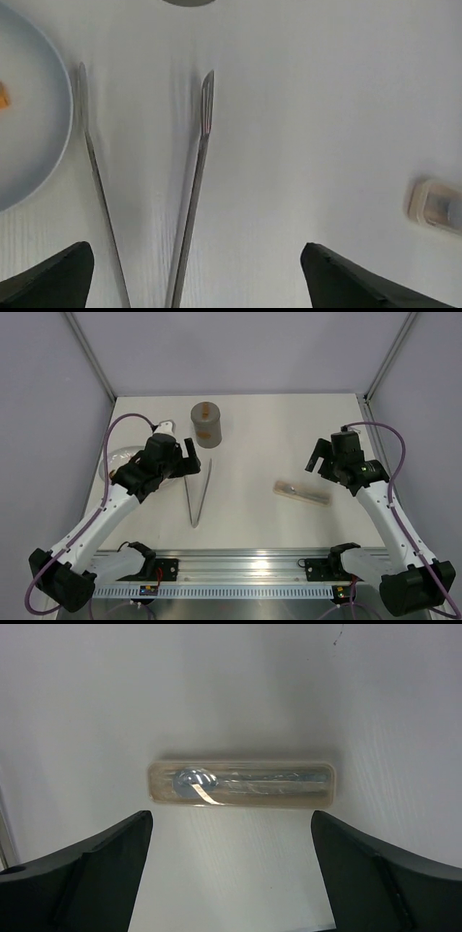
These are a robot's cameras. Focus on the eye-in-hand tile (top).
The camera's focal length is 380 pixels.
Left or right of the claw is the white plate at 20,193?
left
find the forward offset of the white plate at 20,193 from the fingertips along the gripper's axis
106 millimeters
